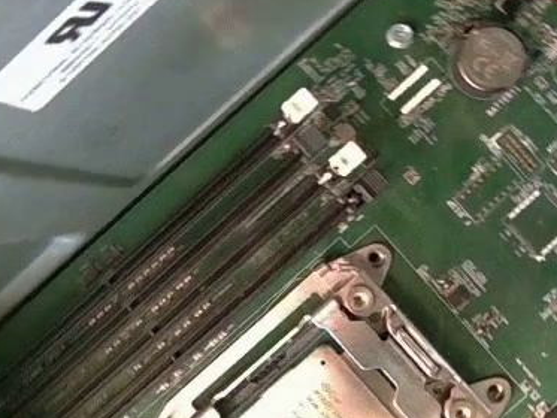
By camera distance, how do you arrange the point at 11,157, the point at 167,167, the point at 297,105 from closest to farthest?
the point at 11,157 < the point at 297,105 < the point at 167,167

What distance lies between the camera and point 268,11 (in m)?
0.133

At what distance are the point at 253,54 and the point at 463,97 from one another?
7.1cm

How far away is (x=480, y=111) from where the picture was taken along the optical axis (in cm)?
18.5

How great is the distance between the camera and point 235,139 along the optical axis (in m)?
0.185

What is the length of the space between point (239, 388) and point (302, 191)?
0.064 meters

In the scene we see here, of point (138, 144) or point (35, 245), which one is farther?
point (35, 245)

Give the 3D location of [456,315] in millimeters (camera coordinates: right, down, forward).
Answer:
(55, 33, 185)

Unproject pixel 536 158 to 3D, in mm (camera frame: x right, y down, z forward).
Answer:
(80, -16, 184)

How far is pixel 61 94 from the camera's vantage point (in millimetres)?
89

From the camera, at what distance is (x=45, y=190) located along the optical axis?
0.120 m

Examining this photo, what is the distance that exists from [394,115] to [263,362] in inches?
3.39

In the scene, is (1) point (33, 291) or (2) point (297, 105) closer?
(2) point (297, 105)

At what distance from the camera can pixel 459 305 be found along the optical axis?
0.185 m

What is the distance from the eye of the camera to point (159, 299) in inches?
7.23

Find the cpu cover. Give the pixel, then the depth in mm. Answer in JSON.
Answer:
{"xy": [396, 339], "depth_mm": 179}

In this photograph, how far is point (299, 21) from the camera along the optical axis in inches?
6.45

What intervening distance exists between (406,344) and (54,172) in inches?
4.48
